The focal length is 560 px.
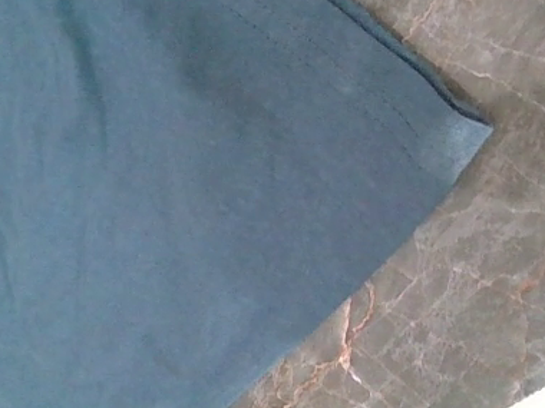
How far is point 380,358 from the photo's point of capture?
17.7 centimetres

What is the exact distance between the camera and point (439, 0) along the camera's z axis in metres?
0.135

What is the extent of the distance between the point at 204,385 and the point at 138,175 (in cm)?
8.9

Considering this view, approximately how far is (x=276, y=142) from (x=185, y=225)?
53 mm

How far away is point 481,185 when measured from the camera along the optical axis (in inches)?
5.60

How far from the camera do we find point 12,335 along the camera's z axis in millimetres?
302

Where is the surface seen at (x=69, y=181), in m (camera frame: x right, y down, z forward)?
(-0.081, -0.009, 0.234)

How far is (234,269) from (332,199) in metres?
0.050

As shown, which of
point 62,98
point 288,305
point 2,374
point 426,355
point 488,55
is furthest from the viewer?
point 2,374

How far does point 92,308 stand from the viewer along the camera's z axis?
0.253 meters

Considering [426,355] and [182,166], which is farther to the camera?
[182,166]

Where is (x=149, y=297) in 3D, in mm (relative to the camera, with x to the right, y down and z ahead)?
(-49, 38, 228)

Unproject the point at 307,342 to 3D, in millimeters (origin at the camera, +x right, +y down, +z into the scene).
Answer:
(12, 48, 192)

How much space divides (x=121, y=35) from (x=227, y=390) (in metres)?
0.137

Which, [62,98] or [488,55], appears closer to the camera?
[488,55]

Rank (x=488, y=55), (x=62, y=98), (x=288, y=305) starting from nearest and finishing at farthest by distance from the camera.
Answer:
1. (x=488, y=55)
2. (x=288, y=305)
3. (x=62, y=98)

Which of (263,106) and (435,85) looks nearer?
(435,85)

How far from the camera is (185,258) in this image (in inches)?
8.28

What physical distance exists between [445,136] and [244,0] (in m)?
0.070

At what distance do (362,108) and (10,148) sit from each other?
16.5 centimetres

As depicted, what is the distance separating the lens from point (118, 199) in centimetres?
22.1

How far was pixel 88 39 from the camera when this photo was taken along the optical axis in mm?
203

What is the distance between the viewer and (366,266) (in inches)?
6.64
